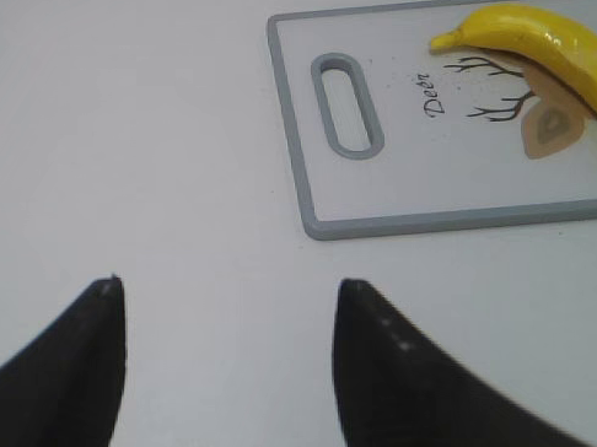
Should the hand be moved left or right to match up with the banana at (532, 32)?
To center on the banana at (532, 32), the arm must translate right.
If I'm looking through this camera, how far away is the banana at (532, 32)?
Relative to the camera, the banana at (532, 32) sits at a depth of 46 cm.
